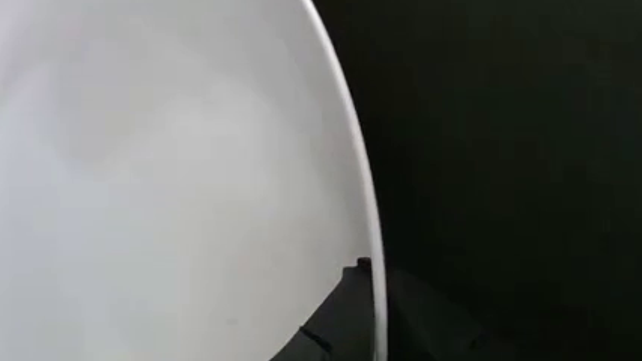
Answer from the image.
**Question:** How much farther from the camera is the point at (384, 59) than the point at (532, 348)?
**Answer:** 33 millimetres

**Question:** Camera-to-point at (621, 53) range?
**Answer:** 130 millimetres

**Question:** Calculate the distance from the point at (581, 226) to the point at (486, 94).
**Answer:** 46 millimetres

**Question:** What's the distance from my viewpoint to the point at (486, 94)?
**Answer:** 145 millimetres

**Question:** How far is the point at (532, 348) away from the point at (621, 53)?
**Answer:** 83 millimetres

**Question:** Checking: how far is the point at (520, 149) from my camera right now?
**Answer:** 138 millimetres

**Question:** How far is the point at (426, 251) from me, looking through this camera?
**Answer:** 146 millimetres

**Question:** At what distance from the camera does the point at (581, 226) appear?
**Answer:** 127 millimetres

